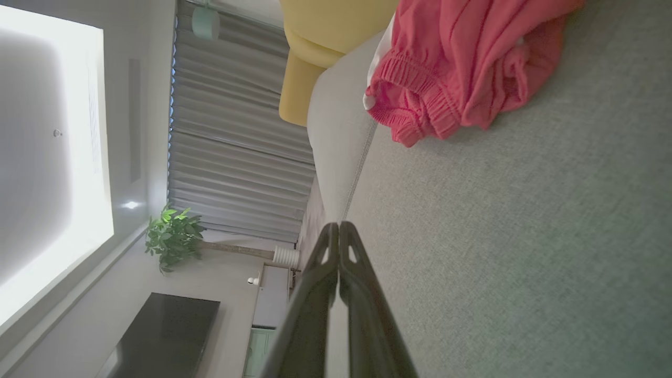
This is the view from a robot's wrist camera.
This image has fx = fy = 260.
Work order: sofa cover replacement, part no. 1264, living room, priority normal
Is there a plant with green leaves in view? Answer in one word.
Yes
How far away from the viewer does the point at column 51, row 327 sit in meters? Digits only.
2.16
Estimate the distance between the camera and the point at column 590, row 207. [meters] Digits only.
0.11
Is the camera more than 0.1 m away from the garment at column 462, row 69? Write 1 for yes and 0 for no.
1
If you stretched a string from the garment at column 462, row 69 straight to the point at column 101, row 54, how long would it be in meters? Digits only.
3.42
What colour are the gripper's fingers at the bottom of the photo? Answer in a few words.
Black or dark grey
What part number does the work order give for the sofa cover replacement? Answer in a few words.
Part no. 1264
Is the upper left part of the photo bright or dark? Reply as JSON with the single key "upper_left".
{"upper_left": "bright"}
